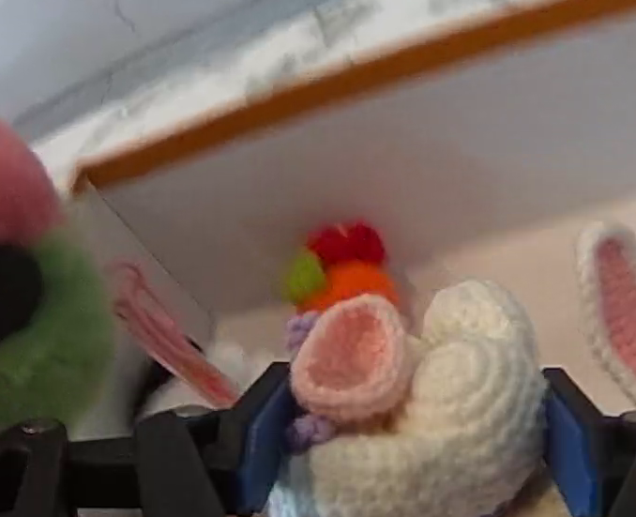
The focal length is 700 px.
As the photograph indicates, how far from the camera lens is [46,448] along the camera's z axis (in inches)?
3.38

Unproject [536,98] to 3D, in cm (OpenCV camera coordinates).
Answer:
(8.1, -5.9, 24.9)

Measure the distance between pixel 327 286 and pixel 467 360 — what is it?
166mm

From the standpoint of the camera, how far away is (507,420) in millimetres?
109

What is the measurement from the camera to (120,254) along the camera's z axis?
11.62 inches

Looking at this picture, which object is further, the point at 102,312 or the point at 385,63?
the point at 385,63

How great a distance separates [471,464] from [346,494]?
0.020m

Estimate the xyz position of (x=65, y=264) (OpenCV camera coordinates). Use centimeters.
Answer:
(-5.3, 0.2, 14.0)

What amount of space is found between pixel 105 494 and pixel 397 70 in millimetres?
189

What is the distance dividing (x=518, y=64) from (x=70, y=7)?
1.474 metres

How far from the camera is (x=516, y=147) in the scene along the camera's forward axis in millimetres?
267

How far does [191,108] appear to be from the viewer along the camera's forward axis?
0.503m

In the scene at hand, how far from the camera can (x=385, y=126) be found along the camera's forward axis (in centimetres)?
26.0

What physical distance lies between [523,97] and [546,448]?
17.0 cm

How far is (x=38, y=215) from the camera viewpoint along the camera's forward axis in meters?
0.136

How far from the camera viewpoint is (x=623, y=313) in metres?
0.142

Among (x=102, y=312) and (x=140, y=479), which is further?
(x=102, y=312)

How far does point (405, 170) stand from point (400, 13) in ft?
0.767

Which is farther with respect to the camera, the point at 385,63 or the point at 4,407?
the point at 385,63

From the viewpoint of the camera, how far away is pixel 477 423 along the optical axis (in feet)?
0.356

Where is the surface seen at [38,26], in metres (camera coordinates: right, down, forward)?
(-0.666, -0.522, 1.490)

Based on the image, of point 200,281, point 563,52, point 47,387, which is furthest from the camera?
point 200,281

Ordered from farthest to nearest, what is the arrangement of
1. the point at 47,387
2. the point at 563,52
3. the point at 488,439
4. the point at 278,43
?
the point at 278,43 > the point at 563,52 > the point at 47,387 > the point at 488,439
